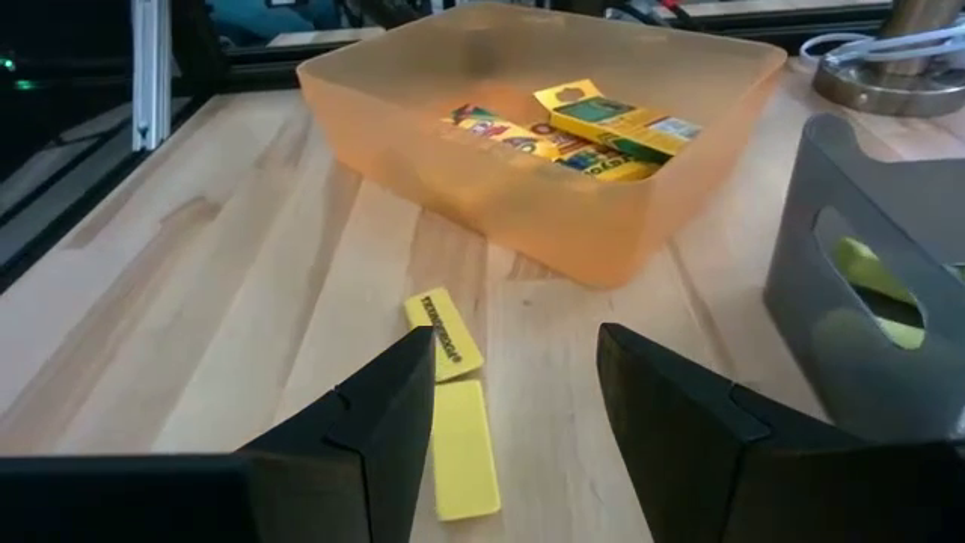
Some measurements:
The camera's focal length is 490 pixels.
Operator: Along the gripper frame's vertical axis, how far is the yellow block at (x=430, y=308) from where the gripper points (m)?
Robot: It's 0.042 metres down.
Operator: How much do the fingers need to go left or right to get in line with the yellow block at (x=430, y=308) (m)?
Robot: 0.033 metres left, approximately.
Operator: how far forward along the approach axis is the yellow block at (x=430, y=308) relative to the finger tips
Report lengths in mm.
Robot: Looks like 110 millimetres.
